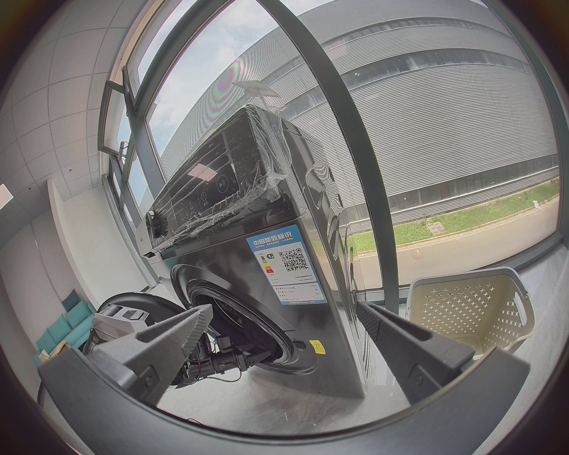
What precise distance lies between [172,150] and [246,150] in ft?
4.461

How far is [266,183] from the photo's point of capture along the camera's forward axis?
132mm

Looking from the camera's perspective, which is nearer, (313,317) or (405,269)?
(313,317)

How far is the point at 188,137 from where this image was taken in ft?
2.972

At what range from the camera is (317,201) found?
20.5 cm

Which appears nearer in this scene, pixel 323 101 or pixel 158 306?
pixel 158 306

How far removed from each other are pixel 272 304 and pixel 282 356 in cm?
24.1

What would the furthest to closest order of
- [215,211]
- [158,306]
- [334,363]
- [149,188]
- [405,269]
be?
[149,188] > [405,269] > [158,306] > [334,363] > [215,211]

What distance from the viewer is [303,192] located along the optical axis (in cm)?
16.7

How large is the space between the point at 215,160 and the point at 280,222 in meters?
0.100

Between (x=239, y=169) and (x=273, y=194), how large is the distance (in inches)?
1.70

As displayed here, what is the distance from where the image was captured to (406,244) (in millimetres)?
612

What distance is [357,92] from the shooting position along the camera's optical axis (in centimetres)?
42.8

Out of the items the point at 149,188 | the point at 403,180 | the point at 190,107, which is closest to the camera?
the point at 403,180

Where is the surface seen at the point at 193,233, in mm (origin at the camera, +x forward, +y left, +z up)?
(211, 135, -10)

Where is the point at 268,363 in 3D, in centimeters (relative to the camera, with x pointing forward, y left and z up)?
(39.6, 5.0, -44.0)

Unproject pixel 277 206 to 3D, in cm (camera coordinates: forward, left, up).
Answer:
(14.8, 0.6, 2.0)

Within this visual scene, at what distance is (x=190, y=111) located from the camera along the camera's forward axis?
812 mm

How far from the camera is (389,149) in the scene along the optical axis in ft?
1.578

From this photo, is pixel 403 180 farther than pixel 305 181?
Yes

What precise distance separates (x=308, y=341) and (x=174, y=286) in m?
0.421

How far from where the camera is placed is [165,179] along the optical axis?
1.180 m

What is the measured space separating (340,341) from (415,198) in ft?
2.085
